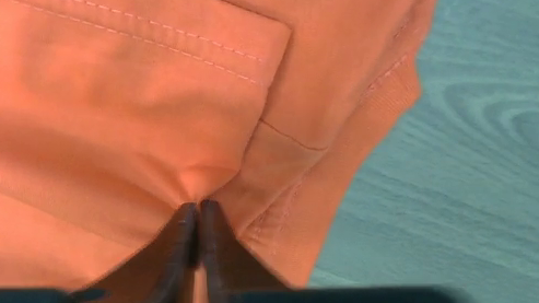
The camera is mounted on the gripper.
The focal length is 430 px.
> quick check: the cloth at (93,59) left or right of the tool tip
Left.
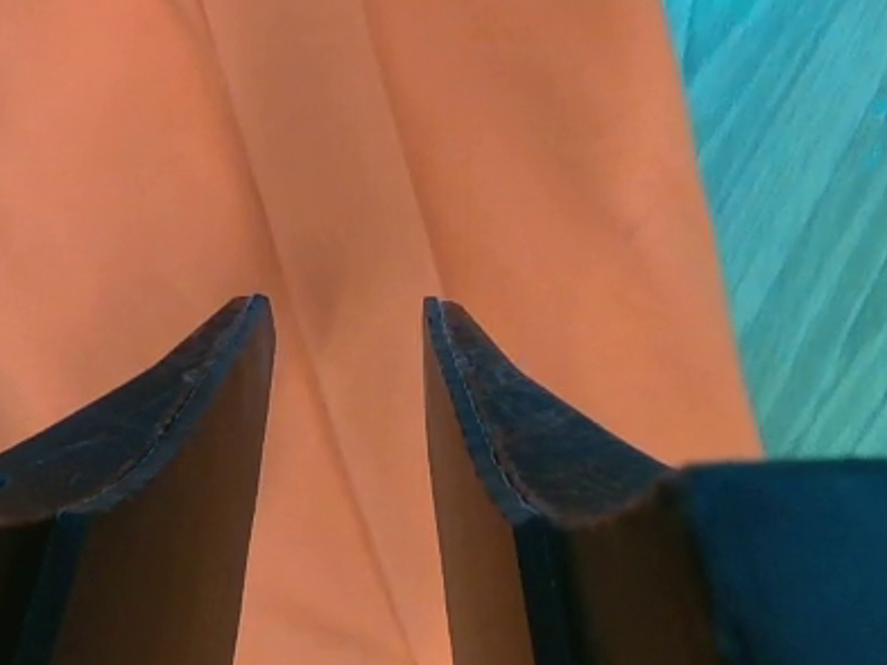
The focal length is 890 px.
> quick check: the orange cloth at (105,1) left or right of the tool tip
Left.
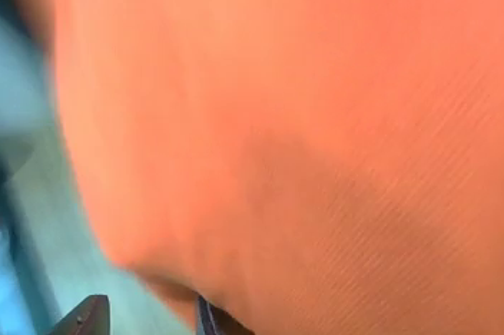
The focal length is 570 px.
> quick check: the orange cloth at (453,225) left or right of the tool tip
Right.
